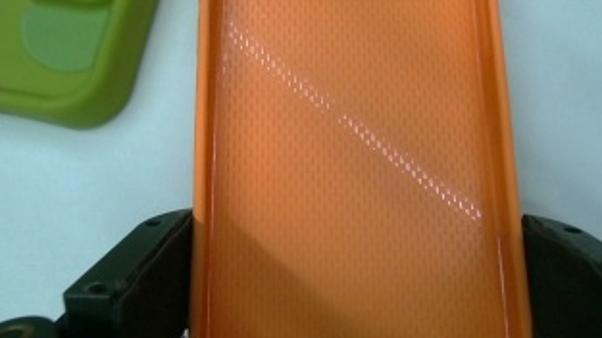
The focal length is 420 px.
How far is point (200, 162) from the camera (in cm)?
8.6
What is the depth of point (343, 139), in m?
0.09
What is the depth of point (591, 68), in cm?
11.6
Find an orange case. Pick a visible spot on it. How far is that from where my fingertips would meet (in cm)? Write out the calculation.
Where the fingertips would meet: pixel (346, 227), depth: about 11.2 cm
Orange case: pixel (360, 302), depth: about 8.5 cm
Forward = object depth - fingertip depth = 8.5 - 11.2 = -2.7 cm
Right of the fingertips: about 0.1 cm
Down from the fingertips: about 1.4 cm
Total distance = sqrt(forward^2 + right^2 + down^2) = sqrt((-2.7)^2 + 0.1^2 + 1.4^2) = 3.0 cm
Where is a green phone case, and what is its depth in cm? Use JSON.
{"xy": [25, 41], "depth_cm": 11.8}
